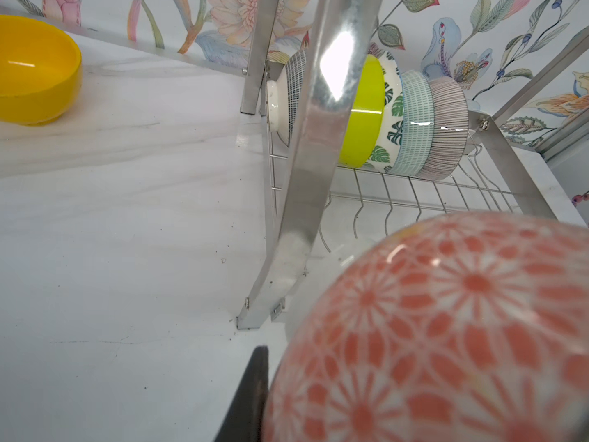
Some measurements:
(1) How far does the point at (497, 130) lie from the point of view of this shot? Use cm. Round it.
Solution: Looks like 42 cm.
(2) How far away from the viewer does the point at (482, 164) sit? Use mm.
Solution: It's roughly 444 mm from the lens.
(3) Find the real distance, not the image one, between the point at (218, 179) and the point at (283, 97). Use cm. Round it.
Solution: They're about 11 cm apart.
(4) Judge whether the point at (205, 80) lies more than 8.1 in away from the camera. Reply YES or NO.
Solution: YES.
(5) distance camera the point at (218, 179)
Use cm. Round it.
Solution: 31 cm, roughly.
